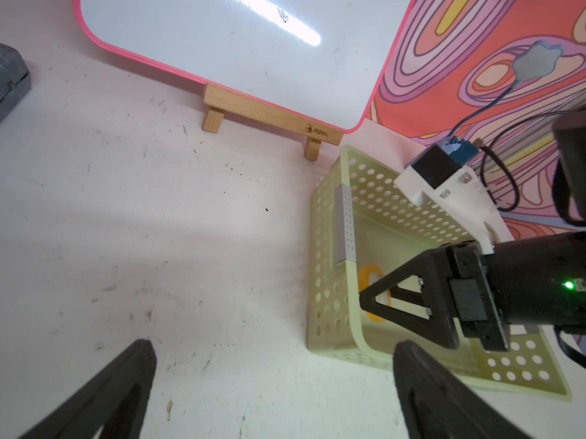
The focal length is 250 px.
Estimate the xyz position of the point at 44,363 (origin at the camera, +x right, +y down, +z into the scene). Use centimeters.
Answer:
(-15.7, 8.5, 14.5)

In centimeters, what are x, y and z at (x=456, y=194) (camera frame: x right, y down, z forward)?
(14.0, -2.1, 22.3)

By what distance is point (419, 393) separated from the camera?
84mm

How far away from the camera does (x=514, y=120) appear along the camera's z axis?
703 millimetres

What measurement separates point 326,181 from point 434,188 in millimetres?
118

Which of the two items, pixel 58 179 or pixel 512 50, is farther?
pixel 512 50

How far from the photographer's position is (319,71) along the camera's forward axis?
31.5 cm

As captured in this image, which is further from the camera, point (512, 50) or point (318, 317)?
point (512, 50)

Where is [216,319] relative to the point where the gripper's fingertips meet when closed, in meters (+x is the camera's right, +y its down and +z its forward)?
(-0.060, 0.032, 0.114)

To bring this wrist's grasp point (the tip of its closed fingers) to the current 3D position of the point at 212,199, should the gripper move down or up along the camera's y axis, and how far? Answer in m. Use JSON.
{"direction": "up", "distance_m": 0.069}

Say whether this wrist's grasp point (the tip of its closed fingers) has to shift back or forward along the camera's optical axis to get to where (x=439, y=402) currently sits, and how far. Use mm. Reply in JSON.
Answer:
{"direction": "back", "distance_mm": 22}

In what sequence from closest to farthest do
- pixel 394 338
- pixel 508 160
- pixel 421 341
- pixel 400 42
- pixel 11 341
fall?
pixel 11 341 < pixel 394 338 < pixel 421 341 < pixel 400 42 < pixel 508 160

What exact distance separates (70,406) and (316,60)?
349mm

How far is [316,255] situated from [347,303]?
3.27 inches

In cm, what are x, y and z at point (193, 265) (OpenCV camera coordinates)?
(-9.2, 4.0, 22.0)

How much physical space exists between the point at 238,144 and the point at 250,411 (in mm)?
270

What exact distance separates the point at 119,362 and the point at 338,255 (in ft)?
0.57

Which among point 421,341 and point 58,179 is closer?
point 58,179

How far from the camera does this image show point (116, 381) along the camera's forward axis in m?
0.07

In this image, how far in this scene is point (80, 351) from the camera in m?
0.16

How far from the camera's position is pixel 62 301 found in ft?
0.53

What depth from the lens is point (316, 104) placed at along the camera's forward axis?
1.092ft

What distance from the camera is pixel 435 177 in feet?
0.76

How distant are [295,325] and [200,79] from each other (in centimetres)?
26.6

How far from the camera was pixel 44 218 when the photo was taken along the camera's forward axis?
0.579 ft

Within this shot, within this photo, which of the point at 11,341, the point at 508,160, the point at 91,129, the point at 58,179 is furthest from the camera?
the point at 508,160

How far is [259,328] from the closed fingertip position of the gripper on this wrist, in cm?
14.0
